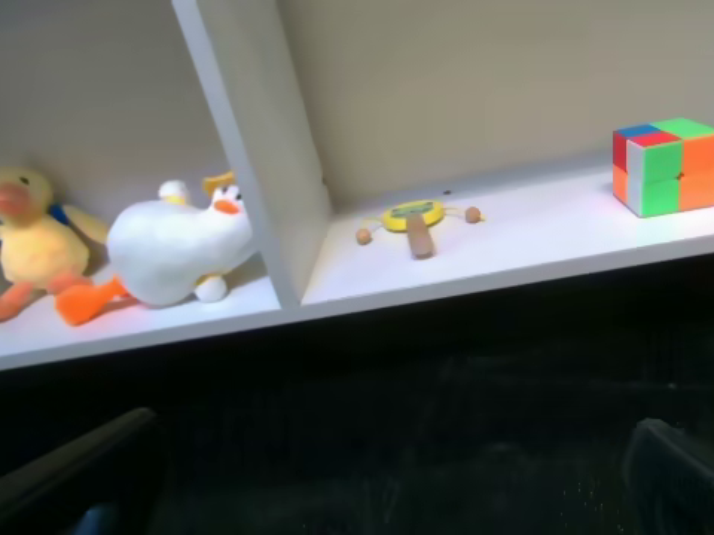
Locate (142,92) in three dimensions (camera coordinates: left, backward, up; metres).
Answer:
(0.185, -0.438, 0.152)

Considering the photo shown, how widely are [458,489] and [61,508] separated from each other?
0.242 meters

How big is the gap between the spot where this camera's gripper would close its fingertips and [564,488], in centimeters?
20.7

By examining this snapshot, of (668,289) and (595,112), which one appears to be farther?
(595,112)

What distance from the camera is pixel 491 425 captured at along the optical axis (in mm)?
306

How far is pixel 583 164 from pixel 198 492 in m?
0.399

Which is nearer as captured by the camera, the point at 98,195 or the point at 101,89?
the point at 101,89

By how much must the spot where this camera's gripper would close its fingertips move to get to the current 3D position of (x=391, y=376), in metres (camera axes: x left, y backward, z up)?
(-0.019, -0.274, -0.053)

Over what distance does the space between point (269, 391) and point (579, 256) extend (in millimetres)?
256

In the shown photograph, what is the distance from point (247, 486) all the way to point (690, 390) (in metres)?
0.287

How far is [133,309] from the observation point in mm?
375

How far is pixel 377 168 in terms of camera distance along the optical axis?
0.462 m

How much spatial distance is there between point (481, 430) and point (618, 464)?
81 mm

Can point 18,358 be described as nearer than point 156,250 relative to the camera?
No

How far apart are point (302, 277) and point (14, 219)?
274mm

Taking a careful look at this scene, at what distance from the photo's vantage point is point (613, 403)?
293mm

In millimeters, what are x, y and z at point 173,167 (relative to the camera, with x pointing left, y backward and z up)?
(168, -465, 93)

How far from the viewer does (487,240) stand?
0.341 m

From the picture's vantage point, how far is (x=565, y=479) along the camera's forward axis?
0.258 meters

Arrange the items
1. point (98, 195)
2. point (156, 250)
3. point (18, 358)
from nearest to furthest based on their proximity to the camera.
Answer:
point (156, 250), point (18, 358), point (98, 195)

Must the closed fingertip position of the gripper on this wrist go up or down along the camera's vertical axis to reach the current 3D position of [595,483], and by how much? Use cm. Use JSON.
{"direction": "down", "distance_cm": 8.5}

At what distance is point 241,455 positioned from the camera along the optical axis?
0.342 m

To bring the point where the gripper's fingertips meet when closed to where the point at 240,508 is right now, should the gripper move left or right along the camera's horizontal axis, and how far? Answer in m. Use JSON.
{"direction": "left", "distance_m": 0.079}

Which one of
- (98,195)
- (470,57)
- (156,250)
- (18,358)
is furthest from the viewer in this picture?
(98,195)

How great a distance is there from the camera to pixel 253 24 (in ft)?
1.117

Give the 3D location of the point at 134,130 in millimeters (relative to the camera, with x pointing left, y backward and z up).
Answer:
(198, -453, 123)

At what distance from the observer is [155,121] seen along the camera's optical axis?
44.8 cm
